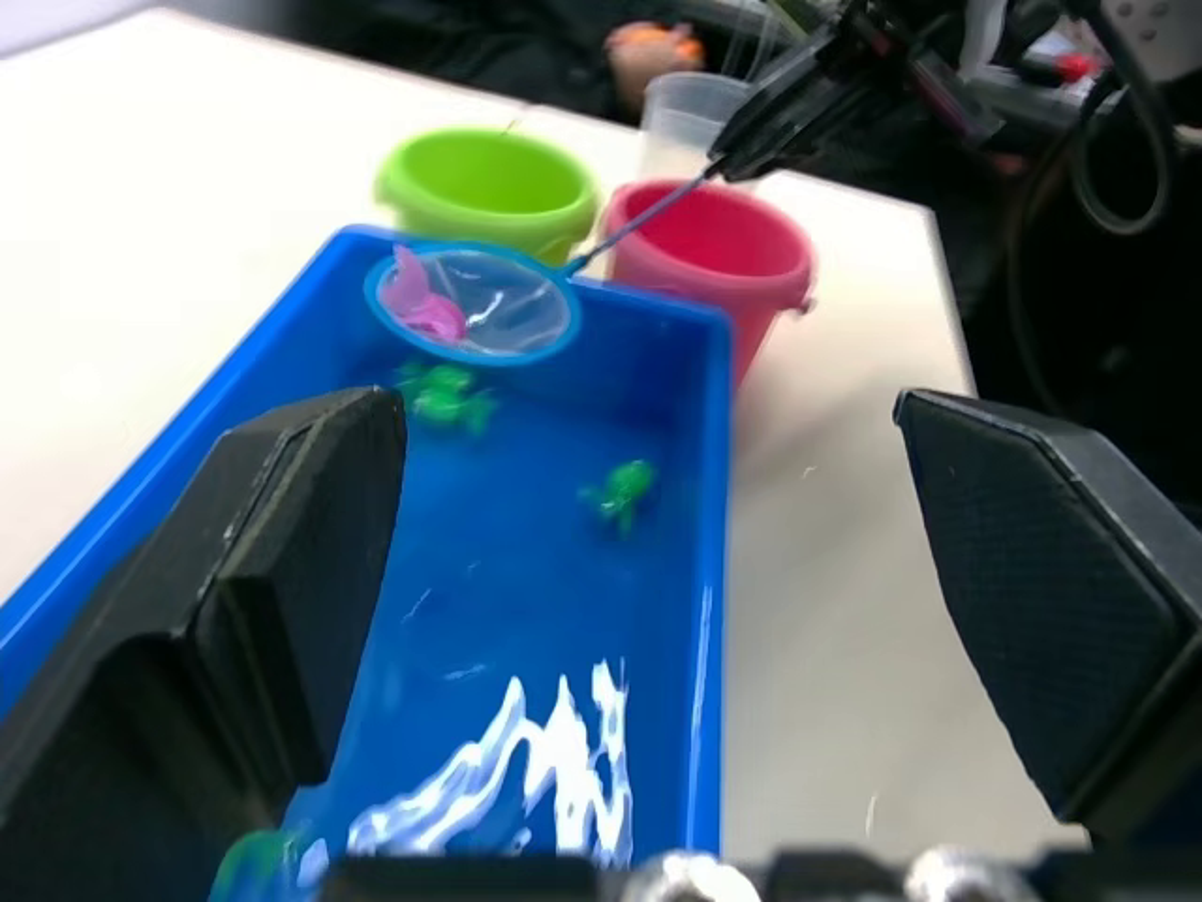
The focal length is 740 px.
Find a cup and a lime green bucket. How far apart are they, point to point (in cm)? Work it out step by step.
Cup: at (720, 248), depth ≈ 41.1 cm
Lime green bucket: at (508, 188), depth ≈ 41.8 cm
Offset across the image ≈ 12.4 cm
Depth offset = 41.8 − 41.1 = 0.7 cm
Distance = √(offset across the image² + depth offset²) = √(12.4² + 0.7²) = 12.4 cm
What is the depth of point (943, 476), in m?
0.088
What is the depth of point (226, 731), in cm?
6.0
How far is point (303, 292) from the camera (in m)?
0.301
